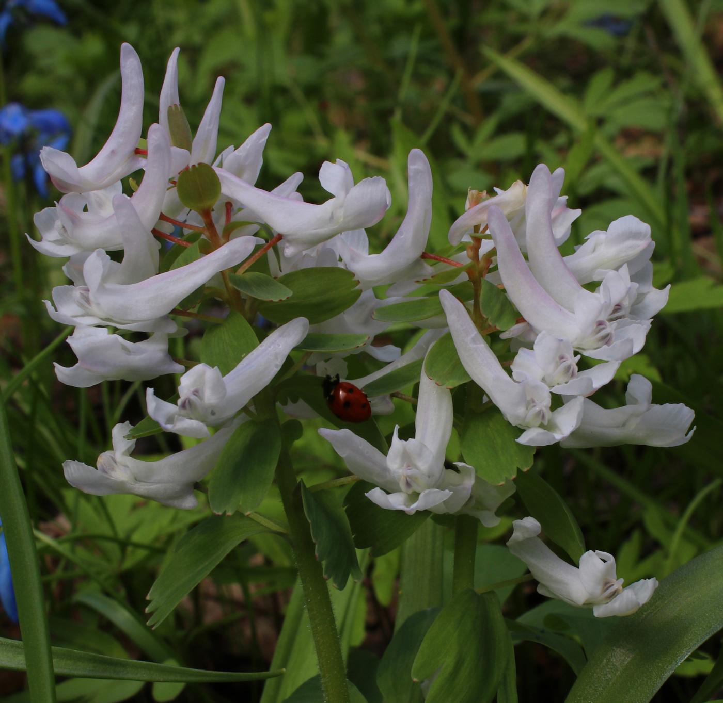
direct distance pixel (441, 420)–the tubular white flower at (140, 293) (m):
0.036
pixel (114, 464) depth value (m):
0.116
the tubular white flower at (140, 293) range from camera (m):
0.109
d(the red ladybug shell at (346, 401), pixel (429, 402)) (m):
0.010
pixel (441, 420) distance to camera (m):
0.114
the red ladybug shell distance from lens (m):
0.113
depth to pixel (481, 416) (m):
0.114
